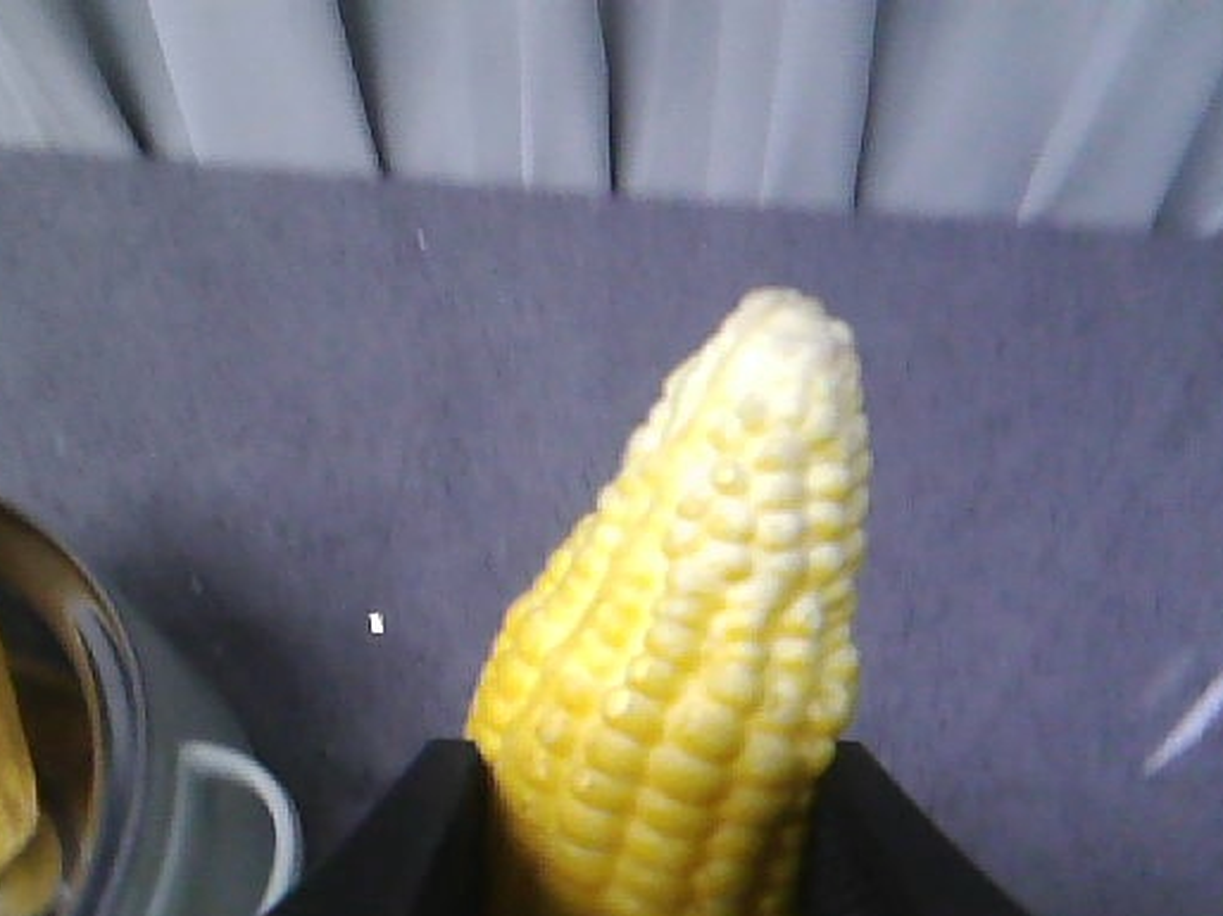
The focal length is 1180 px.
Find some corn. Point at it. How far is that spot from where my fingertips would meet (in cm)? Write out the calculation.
Where the fingertips would meet: at (649, 829), depth ≈ 12.0 cm
Corn: at (667, 688), depth ≈ 10.3 cm
Ahead = object depth - fingertip depth = 10.3 - 12.0 = -1.7 cm
Right of the fingertips ≈ 0.2 cm
Down from the fingertips ≈ -1.7 cm
Distance = sqrt(ahead^2 + right^2 + down^2) = sqrt((-1.7)^2 + 0.2^2 + (-1.7)^2) = 2.4 cm
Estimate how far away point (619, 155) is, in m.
0.621
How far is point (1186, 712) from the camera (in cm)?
46.1
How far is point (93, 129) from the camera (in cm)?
63.1
